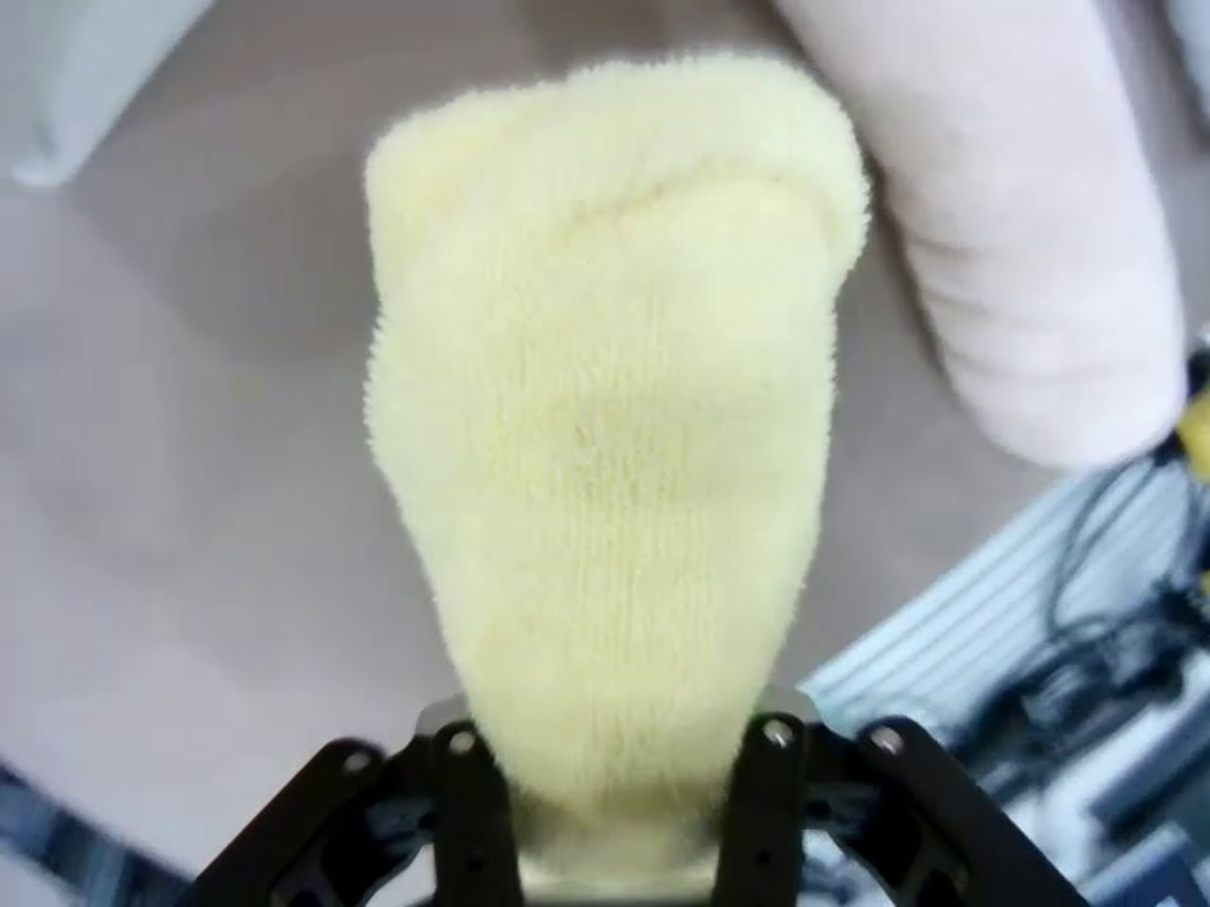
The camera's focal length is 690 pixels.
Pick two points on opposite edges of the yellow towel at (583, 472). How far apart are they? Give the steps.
Real size: about 6.3 cm
Endpoints: (382, 472), (823, 472)
Size in the image = 823 - 382 = 441 px
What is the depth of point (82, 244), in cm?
15.6
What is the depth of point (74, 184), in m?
0.146
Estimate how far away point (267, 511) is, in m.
0.207
